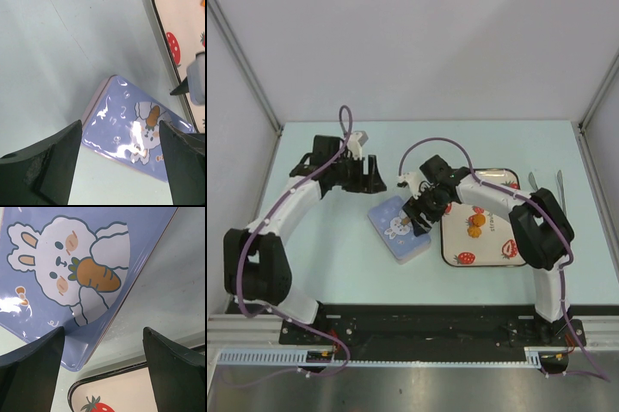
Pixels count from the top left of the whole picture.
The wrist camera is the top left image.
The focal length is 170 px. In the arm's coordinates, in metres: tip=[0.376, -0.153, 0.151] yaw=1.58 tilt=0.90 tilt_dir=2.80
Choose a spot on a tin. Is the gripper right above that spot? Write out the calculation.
Tin: pixel (128, 145)
Spot straight below the gripper: (94, 113)
Offset right in the image ≈ 0.054 m
Offset up in the image ≈ -0.053 m
Image right, in the arm's axes = (cos(yaw), sin(yaw)) = (cos(1.58), sin(1.58)) = (-0.009, 1.000)
Image up, in the arm's axes = (-sin(yaw), cos(yaw)) = (-1.000, -0.009)
Move = offset right * image right + offset up * image up = 0.054 * (-0.009, 1.000) + (-0.053) * (-1.000, -0.009) = (0.053, 0.054) m
New position = tip + move = (0.376, -0.153) + (0.053, 0.054) = (0.429, -0.099) m
Length of the move = sqrt(0.053^2 + 0.054^2) = 0.076 m
Lined up (within 0.02 m)? 0.076 >= 0.02, so no
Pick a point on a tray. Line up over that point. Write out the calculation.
Tray: pixel (184, 21)
Spot straight below the gripper: (94, 113)
Offset right in the image ≈ 0.204 m
Offset up in the image ≈ 0.177 m
Image right, in the arm's axes = (cos(yaw), sin(yaw)) = (cos(1.58), sin(1.58)) = (-0.009, 1.000)
Image up, in the arm's axes = (-sin(yaw), cos(yaw)) = (-1.000, -0.009)
Move = offset right * image right + offset up * image up = 0.204 * (-0.009, 1.000) + 0.177 * (-1.000, -0.009) = (-0.179, 0.202) m
New position = tip + move = (0.376, -0.153) + (-0.179, 0.202) = (0.197, 0.049) m
Length of the move = sqrt((-0.179)^2 + 0.202^2) = 0.270 m
Lined up before moving (within 0.02 m)? 0.270 >= 0.02, so no
